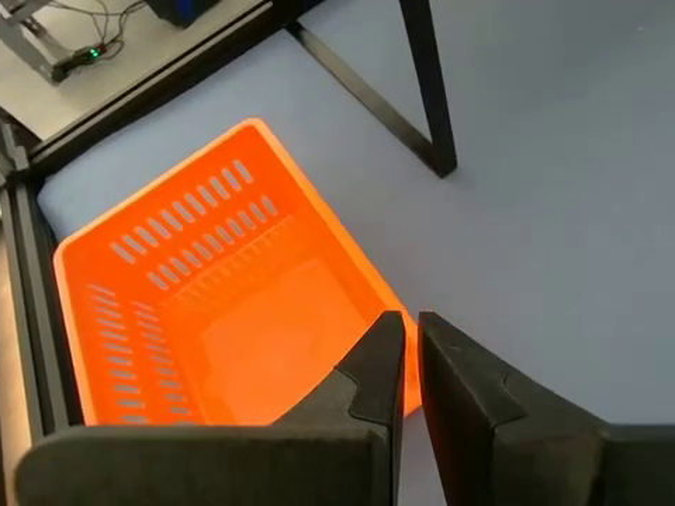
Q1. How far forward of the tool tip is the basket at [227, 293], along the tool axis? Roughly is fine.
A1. Along the gripper's pointing direction, the basket at [227, 293] lies ahead of the fingertips by 12cm.

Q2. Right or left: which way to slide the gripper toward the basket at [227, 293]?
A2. In this image, the basket at [227, 293] sits on the gripper's left.

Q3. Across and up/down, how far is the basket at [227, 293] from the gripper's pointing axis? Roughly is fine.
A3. The in-plane displacement from the gripper axis to the basket at [227, 293] amounts to 8cm left and 4cm down.

